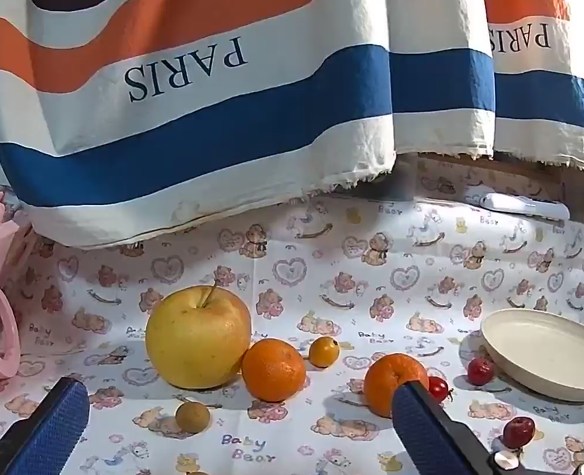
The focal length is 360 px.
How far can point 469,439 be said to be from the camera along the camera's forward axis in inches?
2.78

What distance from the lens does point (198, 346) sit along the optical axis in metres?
0.244

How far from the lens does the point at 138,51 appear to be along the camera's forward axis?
0.285m

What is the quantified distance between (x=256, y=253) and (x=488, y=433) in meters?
0.284

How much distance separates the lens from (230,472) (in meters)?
0.183

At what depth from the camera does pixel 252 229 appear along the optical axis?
1.221 feet

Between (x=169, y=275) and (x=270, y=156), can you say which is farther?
(x=169, y=275)

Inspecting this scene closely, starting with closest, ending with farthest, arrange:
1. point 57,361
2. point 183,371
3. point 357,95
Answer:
point 183,371 < point 357,95 < point 57,361

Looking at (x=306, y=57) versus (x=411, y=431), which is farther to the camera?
(x=306, y=57)

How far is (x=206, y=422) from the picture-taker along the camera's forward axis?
21.9cm

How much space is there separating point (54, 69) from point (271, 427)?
403 mm

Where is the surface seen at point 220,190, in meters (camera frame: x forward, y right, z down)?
(0.318, -0.063, -0.043)

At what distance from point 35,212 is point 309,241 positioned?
27.9cm

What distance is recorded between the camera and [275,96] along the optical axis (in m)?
0.317

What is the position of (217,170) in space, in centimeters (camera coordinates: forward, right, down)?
(31.6, -6.6, -6.1)

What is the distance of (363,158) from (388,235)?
0.125 metres

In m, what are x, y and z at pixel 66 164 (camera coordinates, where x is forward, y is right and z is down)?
(0.296, -0.215, -0.078)

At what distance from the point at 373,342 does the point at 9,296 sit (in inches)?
17.79

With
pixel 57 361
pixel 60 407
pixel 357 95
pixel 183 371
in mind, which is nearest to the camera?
pixel 60 407

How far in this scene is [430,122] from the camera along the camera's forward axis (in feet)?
1.118

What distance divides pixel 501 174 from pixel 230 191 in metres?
0.458

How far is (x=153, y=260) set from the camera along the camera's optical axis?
1.194 ft

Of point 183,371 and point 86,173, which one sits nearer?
point 183,371
